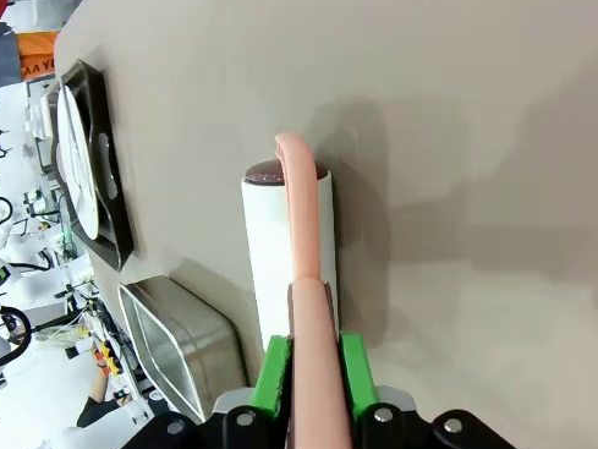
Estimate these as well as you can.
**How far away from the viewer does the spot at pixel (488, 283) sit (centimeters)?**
The distance between the lens and the spot at pixel (488, 283) is 17.0 cm.

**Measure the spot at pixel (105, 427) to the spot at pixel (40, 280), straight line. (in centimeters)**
As the crow flies, the spot at pixel (105, 427) to the spot at pixel (40, 280) is 115.6 cm.

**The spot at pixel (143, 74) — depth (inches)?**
From the lens, the spot at pixel (143, 74) is about 15.4 in away.

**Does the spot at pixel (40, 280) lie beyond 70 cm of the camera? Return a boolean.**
true

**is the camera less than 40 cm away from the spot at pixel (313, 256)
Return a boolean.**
true

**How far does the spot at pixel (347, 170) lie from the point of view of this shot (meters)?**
Along the camera's viewing axis, the spot at pixel (347, 170) is 0.218 m out.

